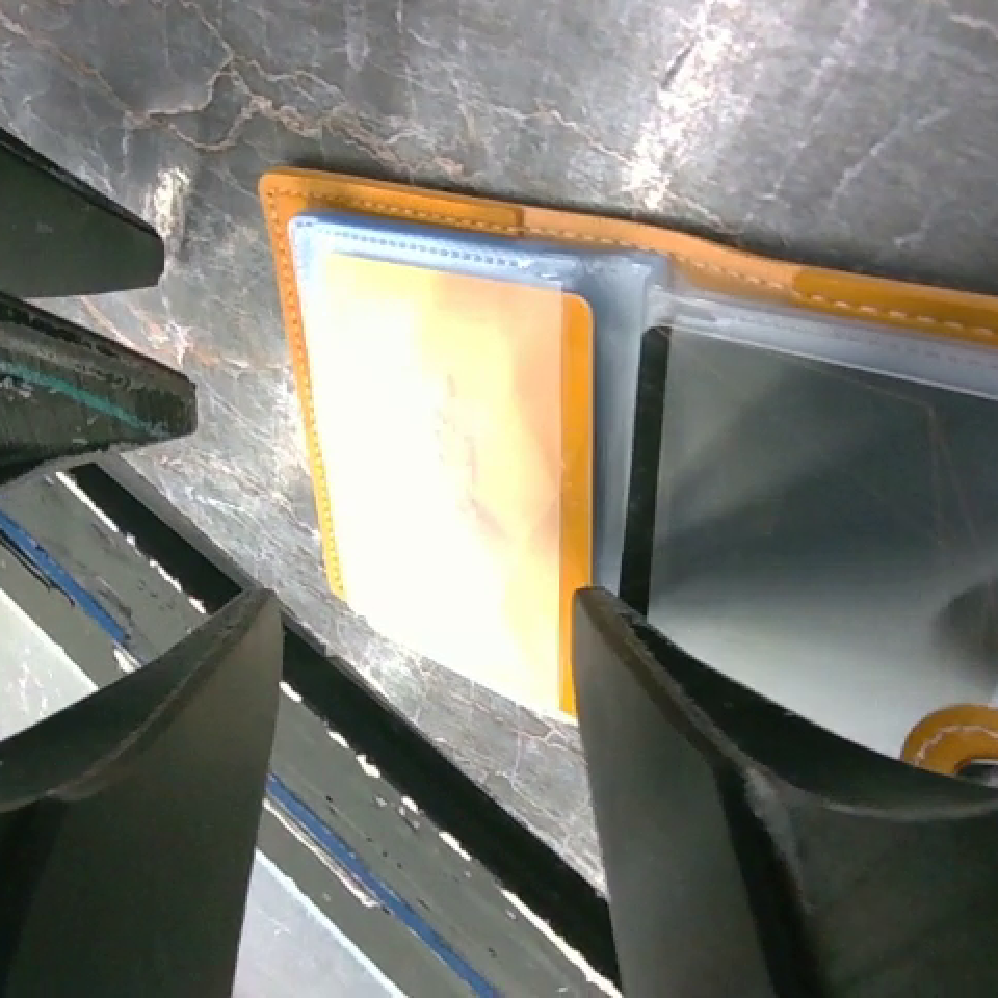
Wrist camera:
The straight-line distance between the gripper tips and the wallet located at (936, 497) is 7.6 centimetres.
